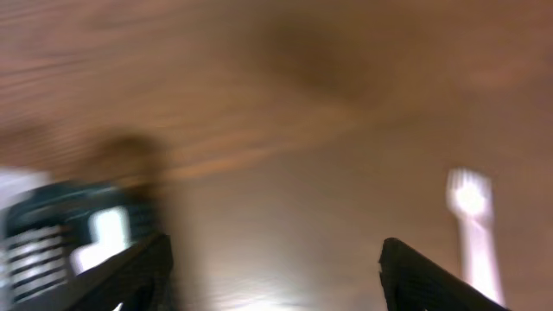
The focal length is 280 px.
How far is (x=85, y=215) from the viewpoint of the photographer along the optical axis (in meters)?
0.328

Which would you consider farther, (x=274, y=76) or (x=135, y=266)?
(x=274, y=76)

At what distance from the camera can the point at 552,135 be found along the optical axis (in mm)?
316

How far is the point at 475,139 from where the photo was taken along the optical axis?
0.322 meters

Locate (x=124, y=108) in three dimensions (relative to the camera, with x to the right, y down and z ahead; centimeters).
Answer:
(-19.4, -6.0, 36.4)

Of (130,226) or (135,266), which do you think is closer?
(135,266)

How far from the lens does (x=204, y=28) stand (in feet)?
1.201

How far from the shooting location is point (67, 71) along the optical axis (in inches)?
14.80

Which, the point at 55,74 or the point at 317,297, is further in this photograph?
the point at 55,74

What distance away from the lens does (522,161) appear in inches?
12.41

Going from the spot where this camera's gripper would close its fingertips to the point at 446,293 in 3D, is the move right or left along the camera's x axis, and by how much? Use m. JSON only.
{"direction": "right", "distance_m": 0.039}

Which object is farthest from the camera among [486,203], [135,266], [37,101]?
[37,101]

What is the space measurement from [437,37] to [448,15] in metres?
0.032

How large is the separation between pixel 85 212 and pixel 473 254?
17.60 inches

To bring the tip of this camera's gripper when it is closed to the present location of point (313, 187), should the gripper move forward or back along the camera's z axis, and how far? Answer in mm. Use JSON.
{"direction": "forward", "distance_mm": 237}

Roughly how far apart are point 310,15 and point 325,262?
304 millimetres

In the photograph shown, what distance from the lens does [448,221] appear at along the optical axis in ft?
1.034

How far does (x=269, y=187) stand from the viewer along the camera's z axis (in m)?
0.337

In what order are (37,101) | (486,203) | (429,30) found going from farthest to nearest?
(37,101)
(429,30)
(486,203)

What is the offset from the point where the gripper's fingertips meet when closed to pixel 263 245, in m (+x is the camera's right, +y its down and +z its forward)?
(-0.013, 0.073, 0.235)

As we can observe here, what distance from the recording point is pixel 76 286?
0.061 metres

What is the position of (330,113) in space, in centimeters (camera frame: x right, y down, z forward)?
(6.8, -4.9, 34.0)

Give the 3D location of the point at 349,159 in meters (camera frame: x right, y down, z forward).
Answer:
(0.089, 0.006, 0.332)

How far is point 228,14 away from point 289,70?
11.2cm

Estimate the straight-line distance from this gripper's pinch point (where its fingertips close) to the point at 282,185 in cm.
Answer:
24.1

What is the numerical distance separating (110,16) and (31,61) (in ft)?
0.411

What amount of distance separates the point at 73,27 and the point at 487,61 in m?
0.538
